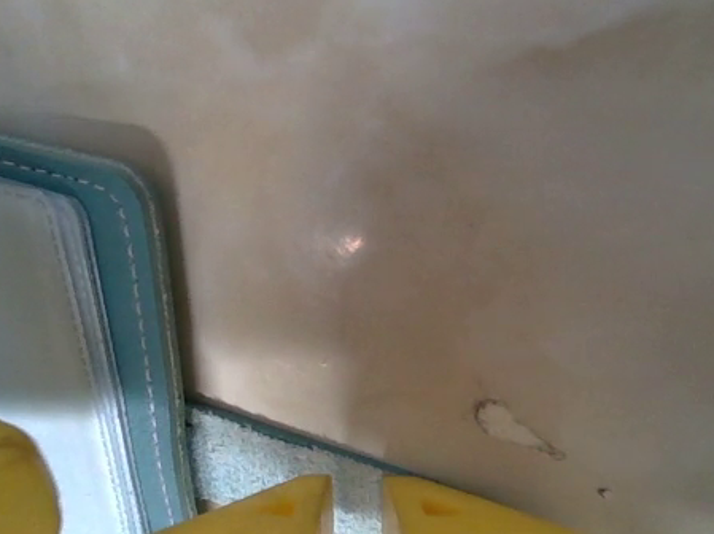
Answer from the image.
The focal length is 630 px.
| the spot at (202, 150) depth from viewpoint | 0.077 meters |
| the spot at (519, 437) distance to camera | 0.078 meters |
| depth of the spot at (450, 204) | 0.067 meters |
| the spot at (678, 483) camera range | 0.072 meters |
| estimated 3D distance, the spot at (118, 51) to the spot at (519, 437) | 0.068 meters |
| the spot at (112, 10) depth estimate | 0.073 meters |
